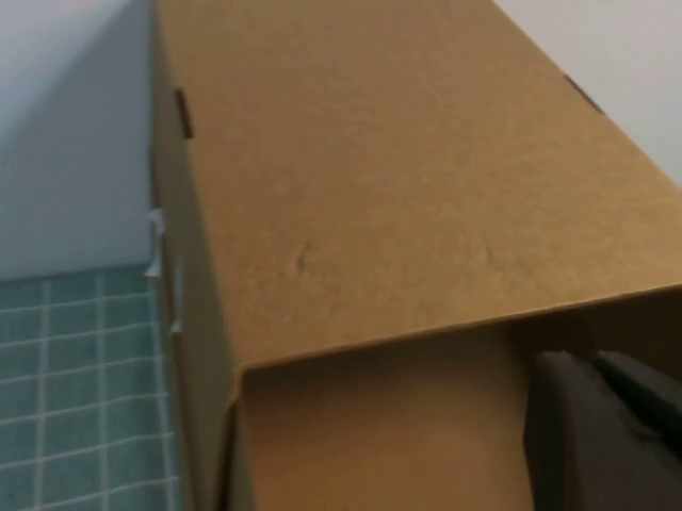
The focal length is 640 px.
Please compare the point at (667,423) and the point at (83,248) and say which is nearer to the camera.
point at (667,423)

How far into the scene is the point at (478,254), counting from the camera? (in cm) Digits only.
31.3

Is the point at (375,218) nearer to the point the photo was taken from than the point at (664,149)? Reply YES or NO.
YES

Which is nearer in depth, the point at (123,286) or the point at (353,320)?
point at (353,320)

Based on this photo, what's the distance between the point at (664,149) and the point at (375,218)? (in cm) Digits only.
58.6

